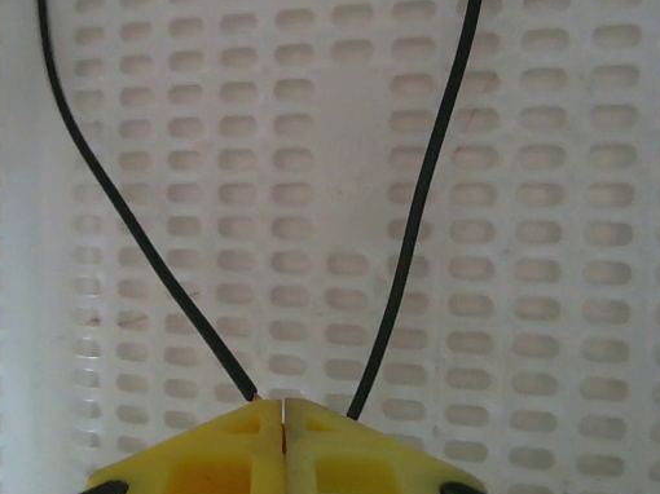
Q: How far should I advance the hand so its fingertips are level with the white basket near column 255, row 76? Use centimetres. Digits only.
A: 7.7
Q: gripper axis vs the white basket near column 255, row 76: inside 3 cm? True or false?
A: false
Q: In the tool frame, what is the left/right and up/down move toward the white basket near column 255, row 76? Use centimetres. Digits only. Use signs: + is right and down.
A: [-0.8, -5.1]
